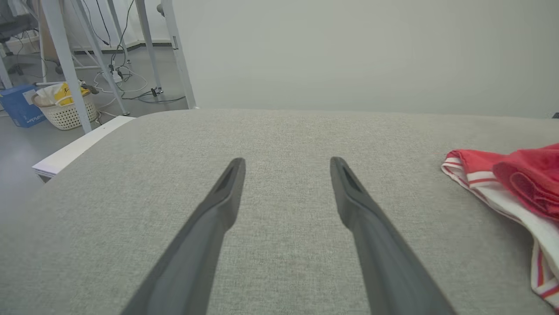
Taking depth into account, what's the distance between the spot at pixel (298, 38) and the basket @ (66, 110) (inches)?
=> About 51.9 in
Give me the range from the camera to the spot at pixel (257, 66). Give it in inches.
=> About 24.1 in
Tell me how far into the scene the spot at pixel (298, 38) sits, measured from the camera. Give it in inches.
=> About 21.8 in
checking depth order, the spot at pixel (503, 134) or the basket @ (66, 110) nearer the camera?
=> The spot at pixel (503, 134)
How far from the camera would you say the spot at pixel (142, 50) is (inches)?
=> About 103.3 in
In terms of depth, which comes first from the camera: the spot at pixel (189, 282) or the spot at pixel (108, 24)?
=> The spot at pixel (189, 282)
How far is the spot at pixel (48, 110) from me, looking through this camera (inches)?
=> About 42.9 in
